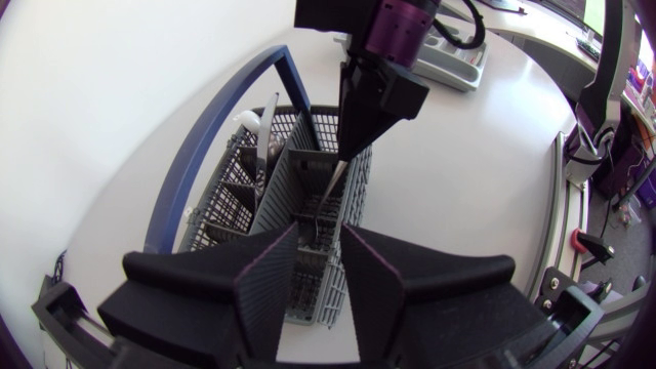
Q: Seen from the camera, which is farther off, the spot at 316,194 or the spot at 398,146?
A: The spot at 398,146.
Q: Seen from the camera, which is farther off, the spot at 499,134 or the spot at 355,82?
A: The spot at 499,134.
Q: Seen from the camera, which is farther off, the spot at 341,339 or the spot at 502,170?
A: The spot at 502,170.
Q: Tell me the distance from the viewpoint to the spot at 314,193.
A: 285 millimetres.
